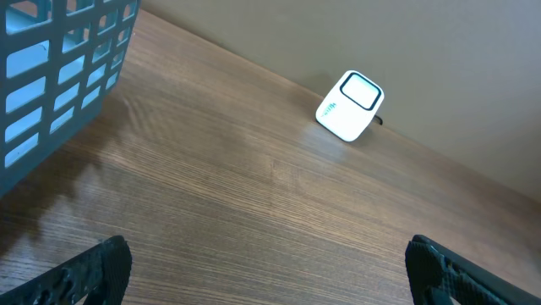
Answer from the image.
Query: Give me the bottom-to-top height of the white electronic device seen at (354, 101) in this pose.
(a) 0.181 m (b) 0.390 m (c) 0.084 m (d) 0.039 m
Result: (c) 0.084 m
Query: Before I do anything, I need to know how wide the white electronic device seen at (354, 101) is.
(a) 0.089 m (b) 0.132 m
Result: (a) 0.089 m
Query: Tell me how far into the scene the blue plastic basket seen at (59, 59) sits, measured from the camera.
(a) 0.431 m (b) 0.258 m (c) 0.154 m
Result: (c) 0.154 m
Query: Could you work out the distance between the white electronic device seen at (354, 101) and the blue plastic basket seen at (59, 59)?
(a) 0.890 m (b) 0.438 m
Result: (b) 0.438 m
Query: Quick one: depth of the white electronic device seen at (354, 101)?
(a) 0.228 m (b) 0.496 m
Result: (b) 0.496 m
